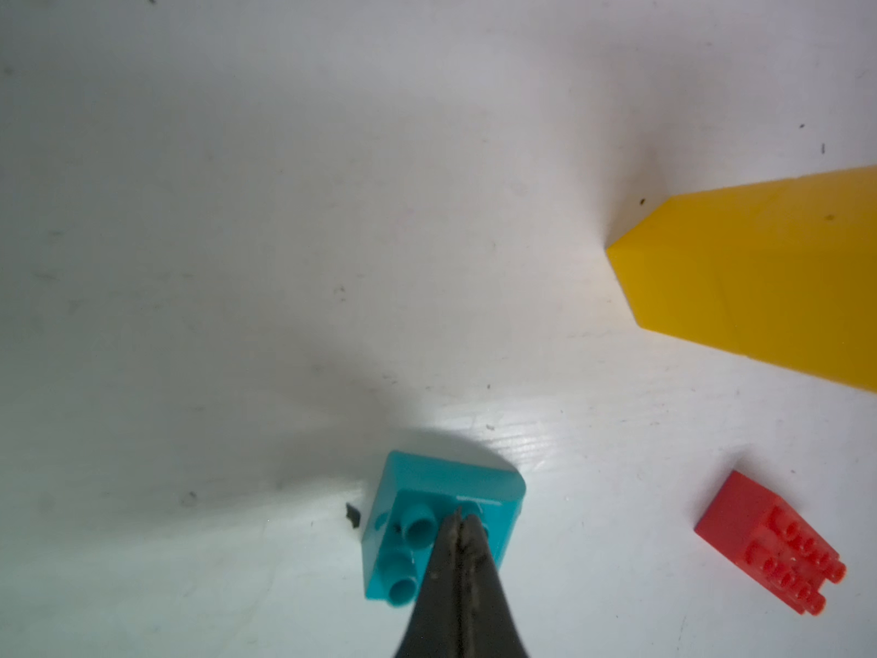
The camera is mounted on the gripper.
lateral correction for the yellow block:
right
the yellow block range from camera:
7 cm
